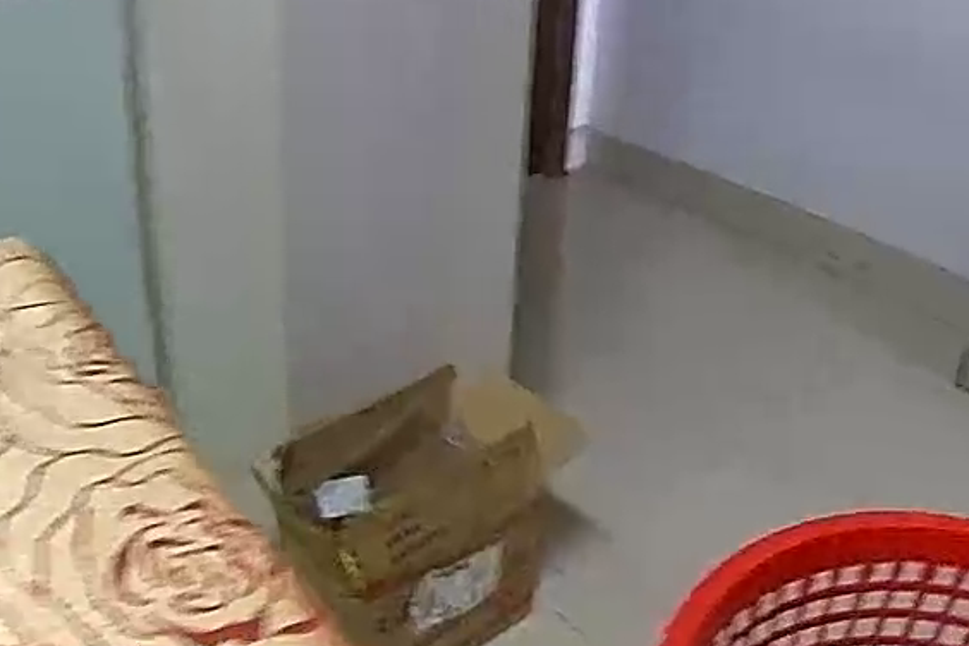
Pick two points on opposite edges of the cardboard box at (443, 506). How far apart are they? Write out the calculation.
True size: about 29.9 cm
Edges: (378, 400), (515, 622)
Size in pixels = sqrt((515 - 378)^2 + (622 - 400)^2) = 261 px
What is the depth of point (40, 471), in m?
0.34
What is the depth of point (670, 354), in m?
1.78
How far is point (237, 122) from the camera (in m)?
0.94
